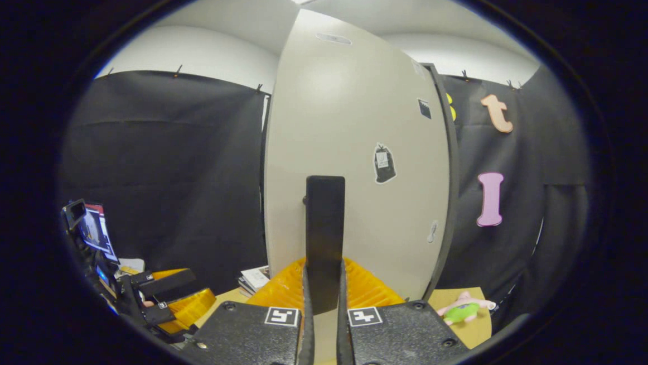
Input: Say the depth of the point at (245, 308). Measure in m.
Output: 0.060 m
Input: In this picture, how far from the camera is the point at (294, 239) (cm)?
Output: 15.1 cm
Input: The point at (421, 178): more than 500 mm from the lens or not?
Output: no
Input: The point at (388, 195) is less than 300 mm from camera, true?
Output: yes
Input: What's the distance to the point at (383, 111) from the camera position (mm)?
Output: 216 mm
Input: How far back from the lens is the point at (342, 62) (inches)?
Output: 7.4 in
